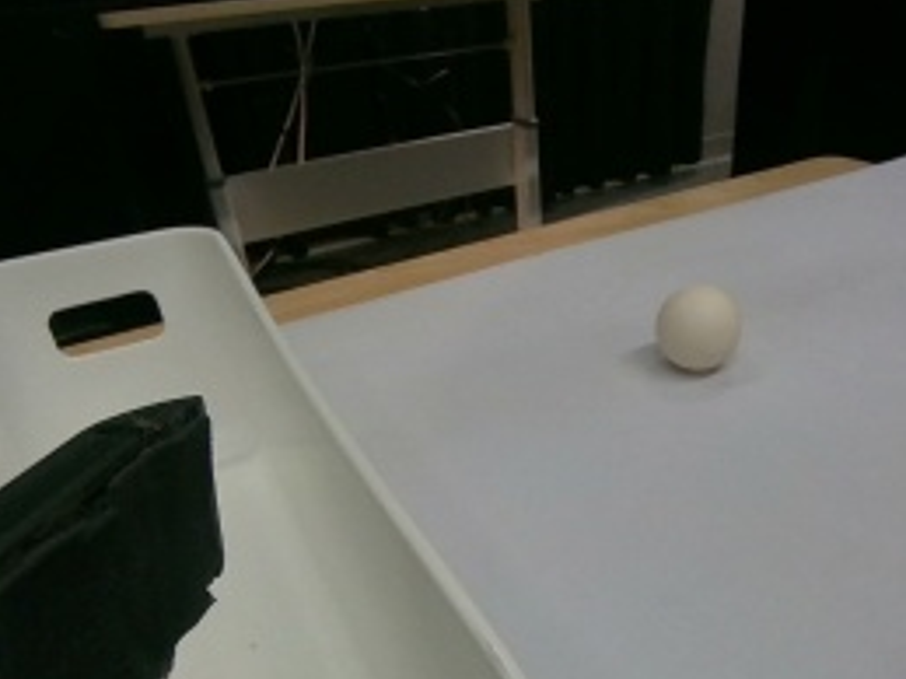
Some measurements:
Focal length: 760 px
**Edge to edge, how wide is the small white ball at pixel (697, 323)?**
Roughly 3.8 centimeters.

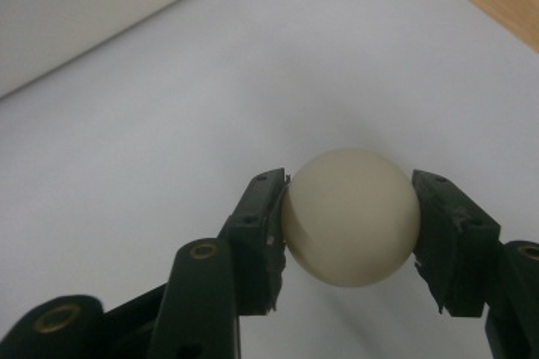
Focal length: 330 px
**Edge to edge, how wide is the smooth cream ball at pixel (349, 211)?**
Roughly 3.8 centimeters.

